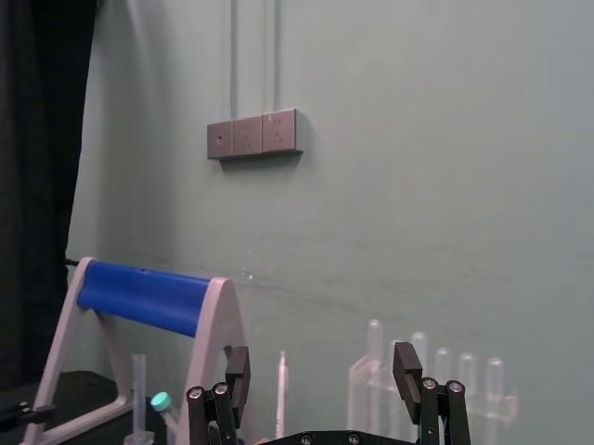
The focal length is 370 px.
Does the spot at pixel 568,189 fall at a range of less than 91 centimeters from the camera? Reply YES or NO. YES
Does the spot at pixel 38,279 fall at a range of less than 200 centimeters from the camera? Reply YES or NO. YES
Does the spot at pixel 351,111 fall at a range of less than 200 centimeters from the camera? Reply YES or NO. YES
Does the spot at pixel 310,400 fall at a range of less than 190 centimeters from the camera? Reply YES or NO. YES
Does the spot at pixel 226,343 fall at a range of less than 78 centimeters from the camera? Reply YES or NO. YES
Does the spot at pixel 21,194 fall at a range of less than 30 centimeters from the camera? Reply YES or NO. NO
